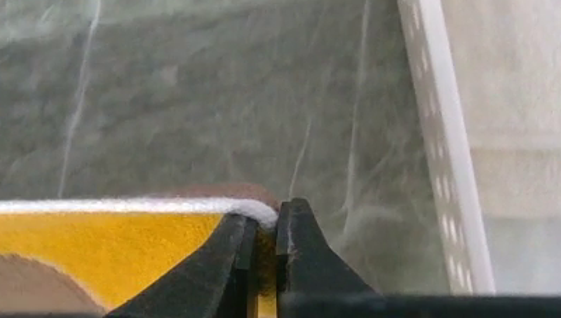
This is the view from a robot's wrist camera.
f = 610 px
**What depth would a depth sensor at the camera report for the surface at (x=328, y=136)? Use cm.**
24.5 cm

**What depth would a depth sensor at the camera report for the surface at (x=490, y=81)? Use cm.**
18.4 cm

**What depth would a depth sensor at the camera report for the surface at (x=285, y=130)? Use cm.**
24.7 cm

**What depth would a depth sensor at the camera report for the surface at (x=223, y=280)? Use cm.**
9.1 cm

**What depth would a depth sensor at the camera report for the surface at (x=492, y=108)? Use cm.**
18.4 cm

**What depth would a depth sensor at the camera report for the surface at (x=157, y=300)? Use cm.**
8.4 cm

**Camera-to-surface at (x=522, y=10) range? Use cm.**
17.9 cm

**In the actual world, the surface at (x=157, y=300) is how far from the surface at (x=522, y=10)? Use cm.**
14.6 cm

